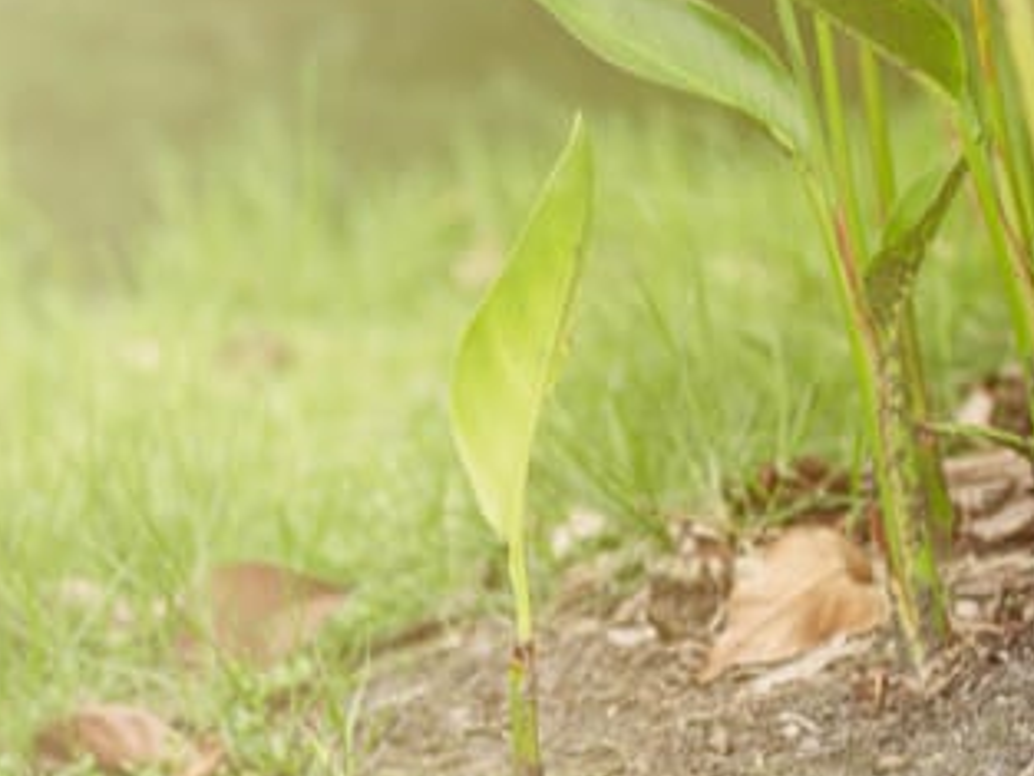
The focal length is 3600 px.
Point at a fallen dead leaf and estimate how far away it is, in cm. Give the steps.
Position in the image: (797, 599)
Edges: (701, 671), (867, 559)
Size in the image = √((867 - 701)² + (671 - 559)²) = 200 px
Actual size ≈ 7.5 cm
Distance = focal length · actual size / size in the image = 3600 · 7.5 / 200 = 135.0 cm
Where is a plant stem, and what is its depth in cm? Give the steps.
Position in the image: (893, 450)
Edges: (814, 179), (933, 655)
Size in the image = √((933 - 814)² + (655 - 179)²) = 491 px
Actual size ≈ 16.7 cm
Distance = focal length · actual size / size in the image = 3600 · 16.7 / 491 = 122.4 cm
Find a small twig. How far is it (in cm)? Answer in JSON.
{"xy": [986, 437], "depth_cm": 119.6}
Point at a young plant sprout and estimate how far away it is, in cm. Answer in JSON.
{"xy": [503, 457], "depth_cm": 118.4}
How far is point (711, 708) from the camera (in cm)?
132.5
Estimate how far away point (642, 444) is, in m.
1.523
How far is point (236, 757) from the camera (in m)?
1.405
